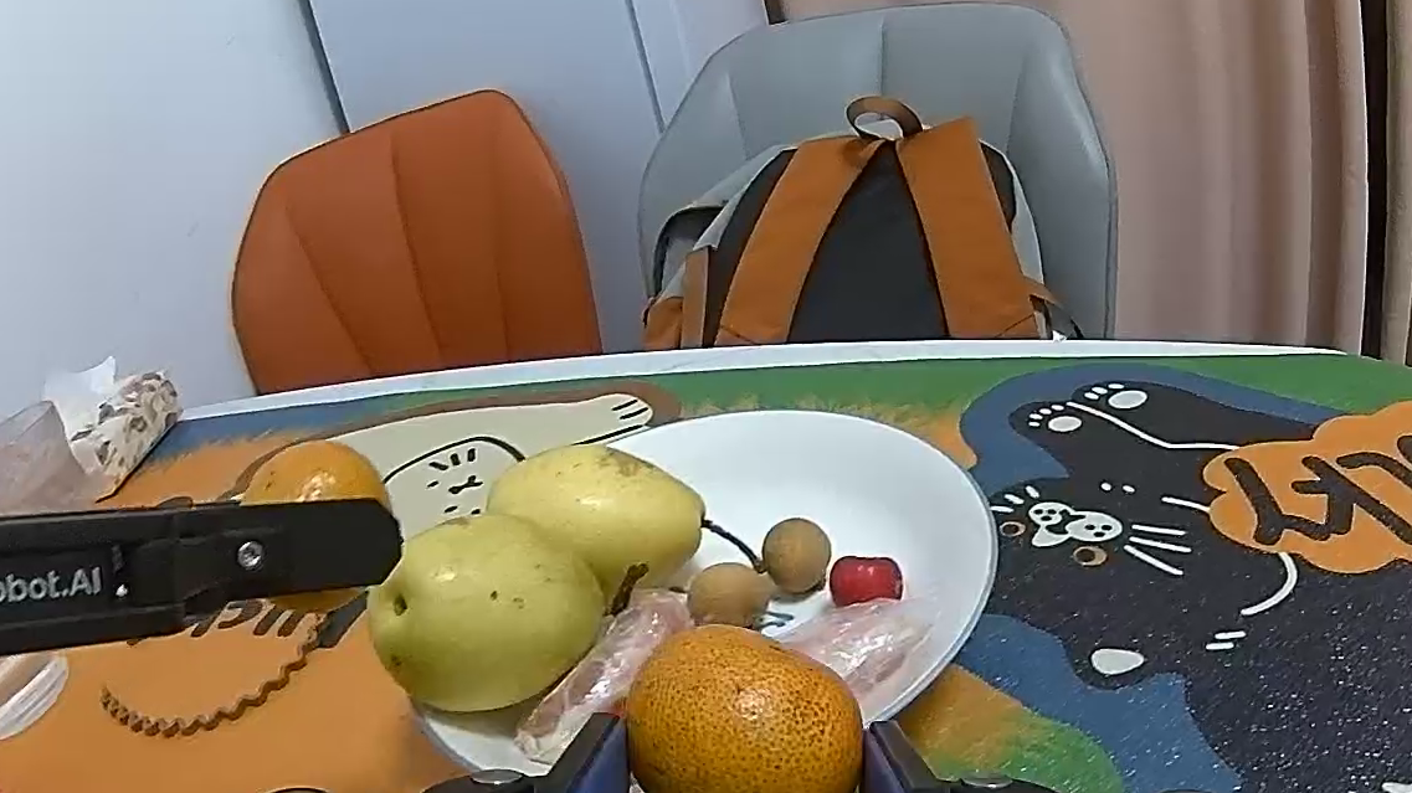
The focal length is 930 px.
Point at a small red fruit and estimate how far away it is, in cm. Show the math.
Pixel: (857, 577)
Opposite edges: (827, 583), (901, 573)
Size in pixels = sqrt((901 - 827)^2 + (583 - 573)^2) = 75 px
Actual size: about 2.5 cm
Distance = focal length * actual size / size in pixels = 930 * 2.5 / 75 = 31.0 cm
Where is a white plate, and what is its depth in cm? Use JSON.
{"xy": [878, 488], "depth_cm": 35.4}
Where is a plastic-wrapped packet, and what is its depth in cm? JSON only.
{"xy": [595, 684], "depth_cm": 28.9}
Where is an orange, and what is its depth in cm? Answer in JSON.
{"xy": [739, 729], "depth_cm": 13.0}
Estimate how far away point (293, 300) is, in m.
1.088
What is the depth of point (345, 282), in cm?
112.0
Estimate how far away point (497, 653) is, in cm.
26.9
